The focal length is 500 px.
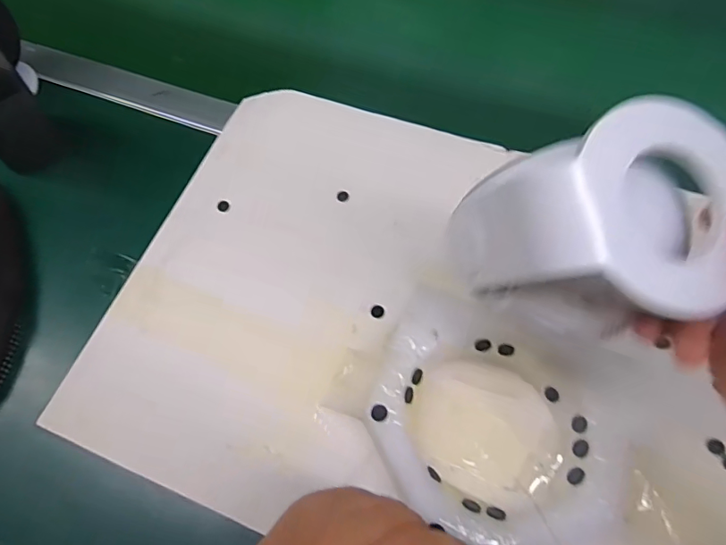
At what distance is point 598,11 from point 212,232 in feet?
3.828

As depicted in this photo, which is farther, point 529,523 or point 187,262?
point 187,262

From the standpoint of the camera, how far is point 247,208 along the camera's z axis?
1.374ft

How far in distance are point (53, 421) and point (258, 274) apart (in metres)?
0.175

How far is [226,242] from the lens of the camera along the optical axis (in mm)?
402

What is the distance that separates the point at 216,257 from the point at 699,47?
1.153 m

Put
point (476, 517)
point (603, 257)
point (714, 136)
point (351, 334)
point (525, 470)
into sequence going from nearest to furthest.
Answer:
point (603, 257)
point (714, 136)
point (476, 517)
point (525, 470)
point (351, 334)

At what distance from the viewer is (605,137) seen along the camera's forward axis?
0.671 feet

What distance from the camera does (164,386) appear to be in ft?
1.141

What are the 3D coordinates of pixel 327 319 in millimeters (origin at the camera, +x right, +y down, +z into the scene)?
(-28, 34, 378)

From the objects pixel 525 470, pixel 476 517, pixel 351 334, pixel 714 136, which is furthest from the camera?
pixel 351 334

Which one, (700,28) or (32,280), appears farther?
(700,28)

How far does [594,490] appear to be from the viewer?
301 mm

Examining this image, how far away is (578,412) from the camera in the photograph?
32.9 cm

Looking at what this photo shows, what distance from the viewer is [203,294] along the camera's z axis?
378mm

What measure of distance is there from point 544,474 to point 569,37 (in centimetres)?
120.3

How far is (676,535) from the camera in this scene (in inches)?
12.84

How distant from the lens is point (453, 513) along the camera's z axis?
294mm

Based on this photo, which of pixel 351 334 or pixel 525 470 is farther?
pixel 351 334

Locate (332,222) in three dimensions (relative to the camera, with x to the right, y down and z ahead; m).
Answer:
(-0.027, -0.043, 0.419)

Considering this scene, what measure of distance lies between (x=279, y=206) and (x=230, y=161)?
65 mm

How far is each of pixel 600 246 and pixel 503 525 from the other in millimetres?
175

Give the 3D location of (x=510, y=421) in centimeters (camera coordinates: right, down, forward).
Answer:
(9.5, 9.7, 35.2)
